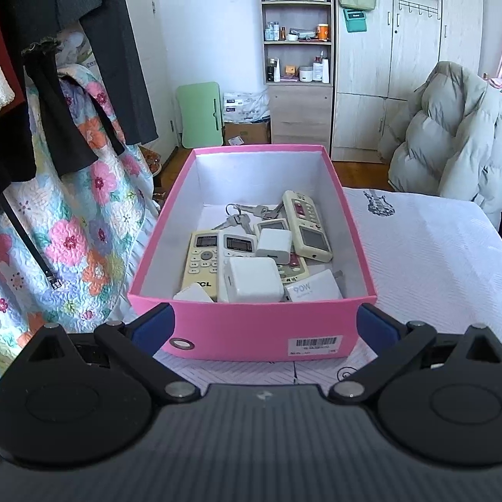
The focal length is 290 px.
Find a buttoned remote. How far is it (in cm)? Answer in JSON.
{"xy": [201, 262], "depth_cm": 36.8}
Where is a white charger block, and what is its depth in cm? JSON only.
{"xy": [253, 279], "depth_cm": 30.0}
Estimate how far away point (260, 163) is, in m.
0.435
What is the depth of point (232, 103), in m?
2.013
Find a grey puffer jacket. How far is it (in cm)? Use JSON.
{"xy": [446, 143], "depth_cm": 83.1}
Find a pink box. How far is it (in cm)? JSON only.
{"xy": [249, 175], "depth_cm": 44.8}
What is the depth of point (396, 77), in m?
1.600
